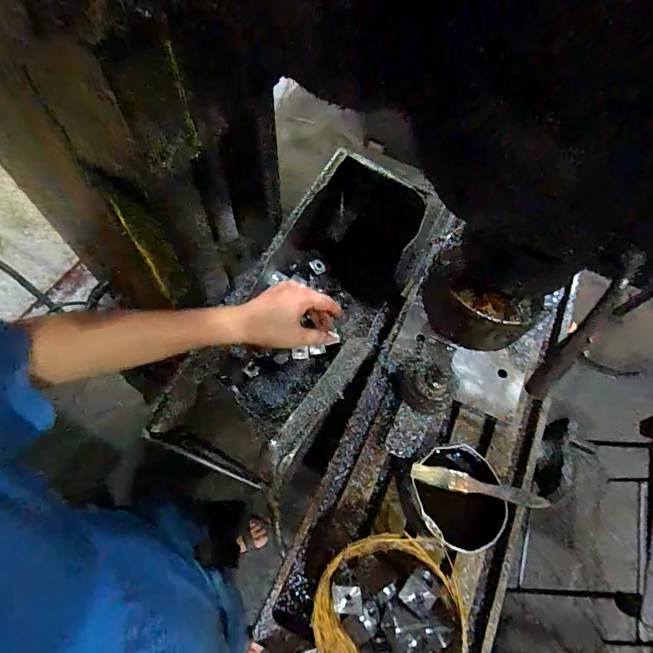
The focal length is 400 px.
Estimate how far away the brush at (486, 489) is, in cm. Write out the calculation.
Edges: (410, 470), (550, 505)
Physical size parallel to the image plane ≈ 15.9 cm
Apparent size = √((550 − 410)² + (505 − 470)²) = 144 px
Distance from the camera = focal length × physical size / apparent size = 400 × 15.9 / 144 = 44.2 cm
